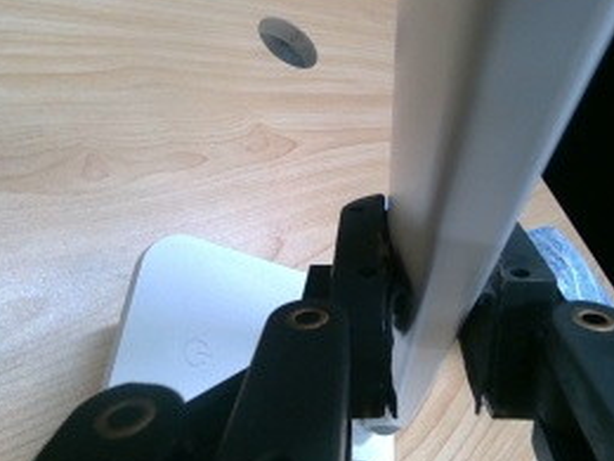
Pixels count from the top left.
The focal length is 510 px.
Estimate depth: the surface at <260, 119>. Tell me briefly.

In camera coordinates, the surface at <260, 119> has a depth of 33.0 cm.

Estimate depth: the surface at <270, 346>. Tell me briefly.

In camera coordinates, the surface at <270, 346> has a depth of 6.8 cm.

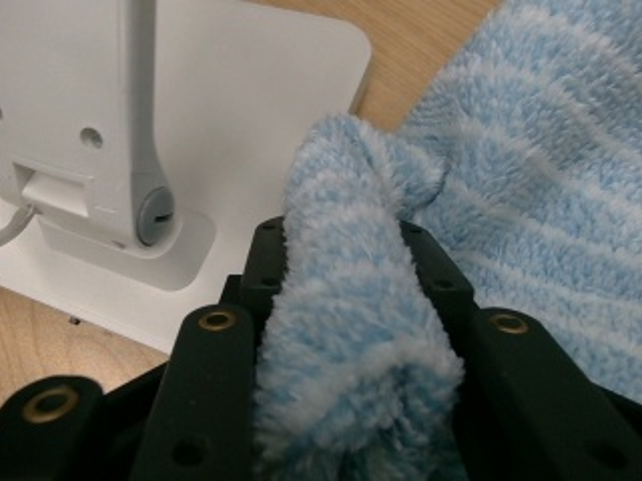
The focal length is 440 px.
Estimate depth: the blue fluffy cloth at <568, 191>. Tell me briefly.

In camera coordinates, the blue fluffy cloth at <568, 191> has a depth of 11.9 cm.

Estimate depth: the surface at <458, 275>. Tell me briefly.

In camera coordinates, the surface at <458, 275> has a depth of 8.3 cm.

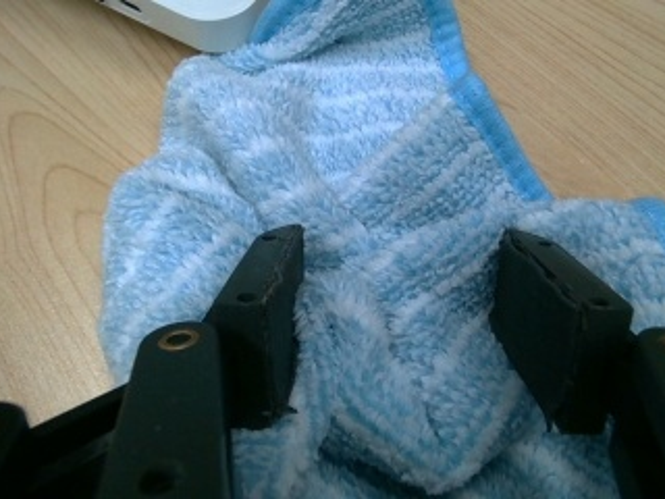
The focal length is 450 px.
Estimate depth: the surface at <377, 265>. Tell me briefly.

In camera coordinates, the surface at <377, 265> has a depth of 9.9 cm.

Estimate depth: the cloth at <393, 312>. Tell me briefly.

In camera coordinates, the cloth at <393, 312> has a depth of 9.5 cm.

